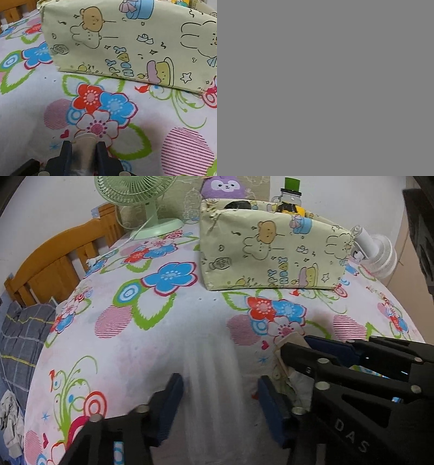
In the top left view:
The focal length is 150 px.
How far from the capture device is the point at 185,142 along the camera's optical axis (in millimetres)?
128

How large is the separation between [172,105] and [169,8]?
0.100 meters

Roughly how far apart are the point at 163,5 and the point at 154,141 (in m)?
0.119

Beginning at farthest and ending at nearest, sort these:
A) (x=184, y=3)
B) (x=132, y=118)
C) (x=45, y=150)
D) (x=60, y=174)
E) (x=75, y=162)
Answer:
(x=184, y=3)
(x=132, y=118)
(x=45, y=150)
(x=75, y=162)
(x=60, y=174)

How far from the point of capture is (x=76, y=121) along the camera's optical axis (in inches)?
5.73

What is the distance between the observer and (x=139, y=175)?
0.108 metres

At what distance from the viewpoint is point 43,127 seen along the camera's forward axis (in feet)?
0.460

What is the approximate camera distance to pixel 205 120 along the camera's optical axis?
144 millimetres

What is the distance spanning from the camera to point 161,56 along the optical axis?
14.4 centimetres

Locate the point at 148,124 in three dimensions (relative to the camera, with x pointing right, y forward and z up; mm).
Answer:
(40, 142, -35)

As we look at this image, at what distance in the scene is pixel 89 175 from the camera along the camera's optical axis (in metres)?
0.099

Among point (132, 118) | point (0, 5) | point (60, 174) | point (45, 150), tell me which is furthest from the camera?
point (0, 5)

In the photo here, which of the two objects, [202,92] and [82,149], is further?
[202,92]

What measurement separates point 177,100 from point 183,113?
1.9 centimetres

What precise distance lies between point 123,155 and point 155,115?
54mm

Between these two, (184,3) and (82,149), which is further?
(184,3)

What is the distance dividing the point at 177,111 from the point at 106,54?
0.320ft

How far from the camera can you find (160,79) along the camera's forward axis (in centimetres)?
16.5

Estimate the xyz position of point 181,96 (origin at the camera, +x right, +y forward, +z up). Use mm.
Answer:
(89, 169, -8)

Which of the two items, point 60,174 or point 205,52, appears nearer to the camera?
point 60,174

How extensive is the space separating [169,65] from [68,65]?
0.119 meters

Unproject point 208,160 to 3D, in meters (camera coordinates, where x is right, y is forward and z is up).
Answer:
(0.102, 0.113, -0.065)

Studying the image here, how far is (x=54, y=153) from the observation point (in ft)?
0.398
